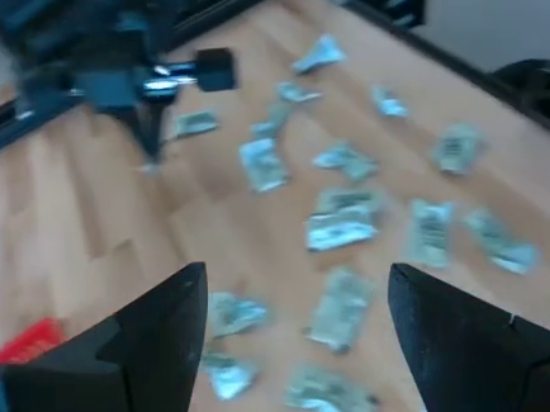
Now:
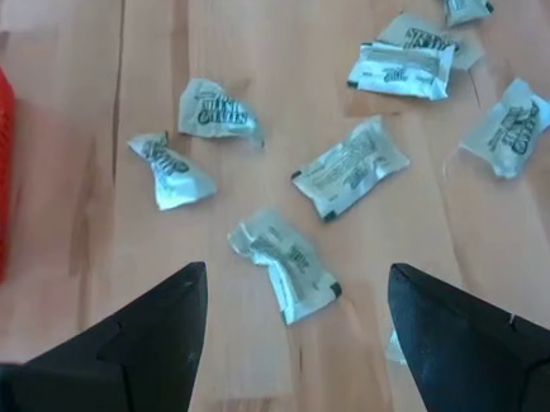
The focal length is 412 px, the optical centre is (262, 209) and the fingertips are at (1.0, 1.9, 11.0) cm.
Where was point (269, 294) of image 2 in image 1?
out of view
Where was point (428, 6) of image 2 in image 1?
[335, 177]
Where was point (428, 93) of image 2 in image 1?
[365, 234]
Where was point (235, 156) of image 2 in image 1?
[259, 337]
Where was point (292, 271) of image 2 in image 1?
[336, 402]
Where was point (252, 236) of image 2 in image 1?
[298, 389]
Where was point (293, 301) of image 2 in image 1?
out of view
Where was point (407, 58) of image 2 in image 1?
[338, 219]
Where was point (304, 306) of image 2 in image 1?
out of view
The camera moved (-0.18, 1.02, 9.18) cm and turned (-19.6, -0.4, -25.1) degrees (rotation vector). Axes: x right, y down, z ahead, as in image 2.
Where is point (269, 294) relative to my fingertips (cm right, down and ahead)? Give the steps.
Match in image 1: out of view, so can't triangulate
Depth by eye: about 20.1 cm
Right of the camera = (x - centre x) * depth / focal length = (269 - 262) * 20.1 / 412 = 0.3 cm
Down from the camera = (y - centre y) * depth / focal length = (294 - 209) * 20.1 / 412 = 4.1 cm
From the fingertips = (right, down, depth) - fingertips = (0.3, 4.1, 20.1) - (1.0, 1.9, 11.0) = (-0.7, 2.2, 9.1) cm
Between the fingers? no
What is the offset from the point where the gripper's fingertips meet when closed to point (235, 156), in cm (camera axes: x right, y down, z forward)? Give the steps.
Match in image 1: (259, 337)
Lens distortion: small
Without the rotation = (259, 337) rotated by (19.6, 0.4, 25.1) degrees = (240, 184)
Shift in y = 184 - 156 = 28 px
Pixels from centre = 184 - 209 = -25 px
Depth = (focal length * move down - pixels from centre * move ahead) / shift = (412 * 1.02 - (-25) * 9.18) / 28 = (420.24 - (-229.5)) / 28 = 649.74 / 28 = 23.2 cm
Right of the camera = (x - centre x) * depth / focal length = (235 - 262) * 23.2 / 412 = -1.5 cm
Down from the camera = (y - centre y) * depth / focal length = (156 - 209) * 23.2 / 412 = -3.0 cm
From the fingertips = (right, down, depth) - fingertips = (-1.5, -3.0, 23.2) - (1.0, 1.9, 11.0) = (-2.5, -4.9, 12.2) cm
Between the fingers? no
